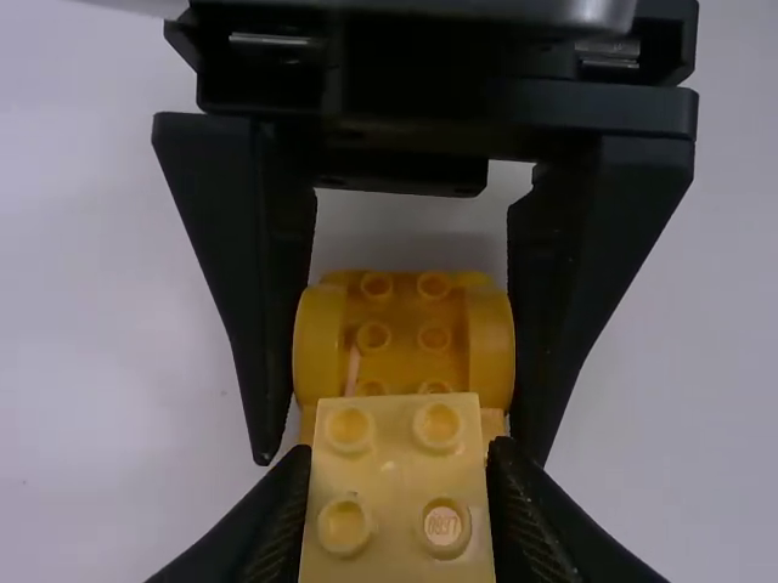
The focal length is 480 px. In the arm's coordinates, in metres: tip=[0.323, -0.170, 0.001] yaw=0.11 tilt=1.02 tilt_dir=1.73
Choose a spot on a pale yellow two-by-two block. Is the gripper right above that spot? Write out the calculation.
Pale yellow two-by-two block: pixel (395, 492)
Going straight down, the gripper lands at: (401, 468)
Gap right in the picture: about -0.002 m
Gap up in the picture: about -0.005 m
Picture right, in the arm's axes = (cos(yaw), sin(yaw)) = (cos(0.11), sin(0.11)) = (0.994, 0.110)
Picture up, in the arm's axes = (-sin(yaw), cos(yaw)) = (-0.110, 0.994)
Move = gap right * picture right + gap up * picture up = -0.002 * (0.994, 0.110) + (-0.005) * (-0.110, 0.994) = (-0.001, -0.005) m
Target = tip + move = (0.323, -0.170) + (-0.001, -0.005) = (0.322, -0.175) m
Length of the move = sqrt((-0.001)^2 + (-0.005)^2) = 0.005 m
Lined up (within 0.02 m)? 0.005 < 0.02, so yes
